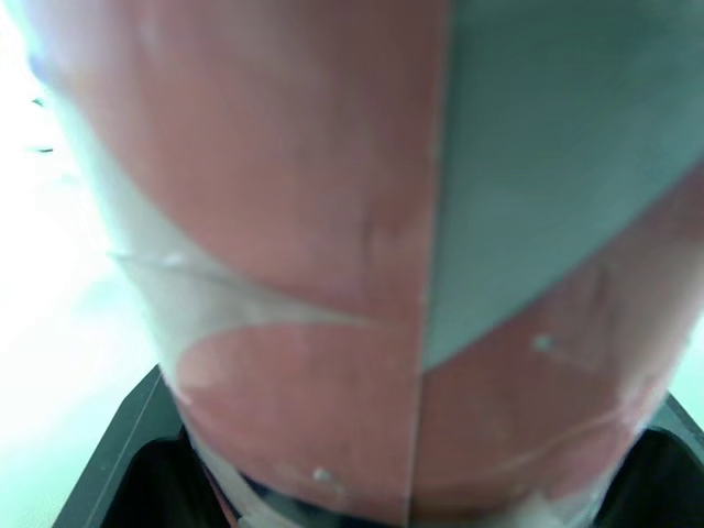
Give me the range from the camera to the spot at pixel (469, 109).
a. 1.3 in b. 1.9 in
b. 1.9 in
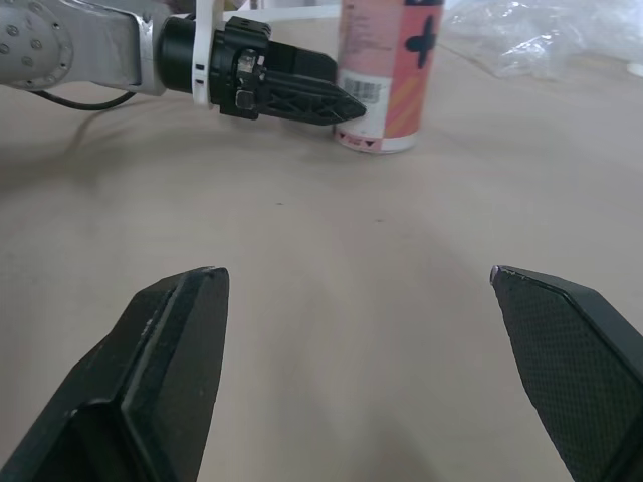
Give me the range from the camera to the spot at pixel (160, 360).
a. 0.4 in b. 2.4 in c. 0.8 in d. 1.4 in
b. 2.4 in
